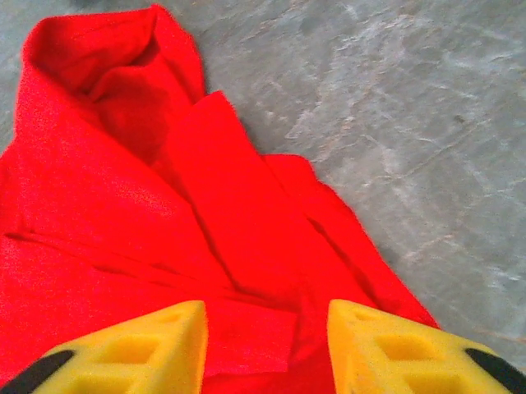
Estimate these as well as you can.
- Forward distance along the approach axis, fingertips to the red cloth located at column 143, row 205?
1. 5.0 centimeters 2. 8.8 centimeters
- 2
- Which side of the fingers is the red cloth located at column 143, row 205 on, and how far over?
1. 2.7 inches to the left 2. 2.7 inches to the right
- 1
